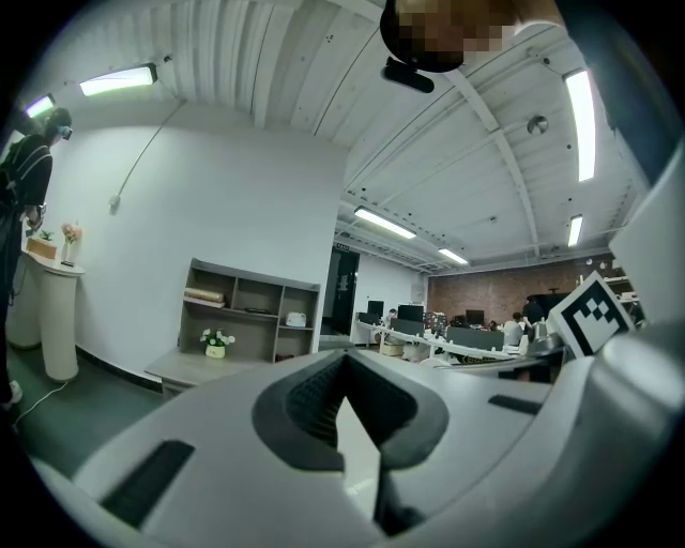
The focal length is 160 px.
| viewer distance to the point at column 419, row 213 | 248 centimetres. |
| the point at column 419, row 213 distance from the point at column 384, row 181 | 93 centimetres. |
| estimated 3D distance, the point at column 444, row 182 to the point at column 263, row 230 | 214 centimetres. |
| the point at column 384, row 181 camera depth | 192 centimetres. |
